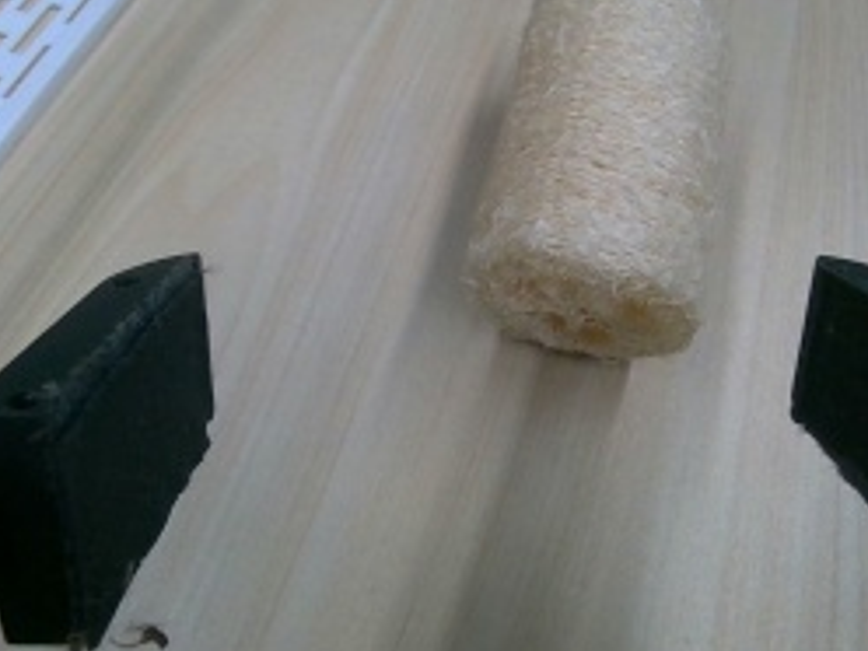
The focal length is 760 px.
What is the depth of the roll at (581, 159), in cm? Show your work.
Real span ~ 4.4 cm
Edge pixels: (494, 148), (712, 176)
Span in pixels = sqrt((712 - 494)**2 + (176 - 148)**2) = 220 px
Distance = focal length * real span / span in pixels = 760 * 4.4 / 220 = 15.2 cm
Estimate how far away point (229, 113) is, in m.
0.215
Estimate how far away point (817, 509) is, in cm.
15.8
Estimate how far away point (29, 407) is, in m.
0.065
